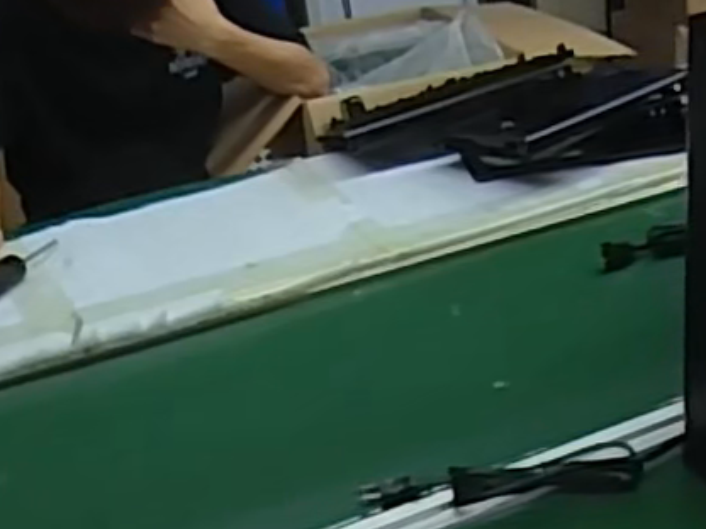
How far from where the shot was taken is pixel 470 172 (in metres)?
1.499

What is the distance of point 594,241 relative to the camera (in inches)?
47.96

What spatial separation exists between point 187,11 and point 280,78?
0.656ft

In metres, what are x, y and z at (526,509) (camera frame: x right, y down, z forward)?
(0.136, 0.192, 0.832)

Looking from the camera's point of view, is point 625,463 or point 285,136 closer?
point 625,463

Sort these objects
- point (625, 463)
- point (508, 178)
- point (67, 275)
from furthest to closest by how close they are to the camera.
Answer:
point (508, 178), point (67, 275), point (625, 463)

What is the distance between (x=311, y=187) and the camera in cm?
147.1

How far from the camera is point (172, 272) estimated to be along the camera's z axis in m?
1.278

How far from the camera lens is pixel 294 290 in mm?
1184

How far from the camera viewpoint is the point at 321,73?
1.710 meters

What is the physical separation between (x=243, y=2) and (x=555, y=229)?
674 mm

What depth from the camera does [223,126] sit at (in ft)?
6.230

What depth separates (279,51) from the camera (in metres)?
1.651

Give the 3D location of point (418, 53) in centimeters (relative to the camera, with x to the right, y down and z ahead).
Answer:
(11.9, -38.2, 193.1)

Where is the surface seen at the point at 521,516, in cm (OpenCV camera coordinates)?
(13.2, 19.7, 83.2)

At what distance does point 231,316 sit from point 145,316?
0.295ft

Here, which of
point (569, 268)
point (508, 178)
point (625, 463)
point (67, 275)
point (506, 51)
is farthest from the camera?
point (506, 51)

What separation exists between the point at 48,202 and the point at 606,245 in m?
1.034

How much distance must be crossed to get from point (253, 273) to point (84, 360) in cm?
22.3

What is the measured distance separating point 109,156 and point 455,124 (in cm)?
62.6

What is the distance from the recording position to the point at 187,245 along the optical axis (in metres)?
1.350

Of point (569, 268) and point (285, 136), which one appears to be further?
point (285, 136)

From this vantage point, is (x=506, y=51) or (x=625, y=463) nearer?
(x=625, y=463)
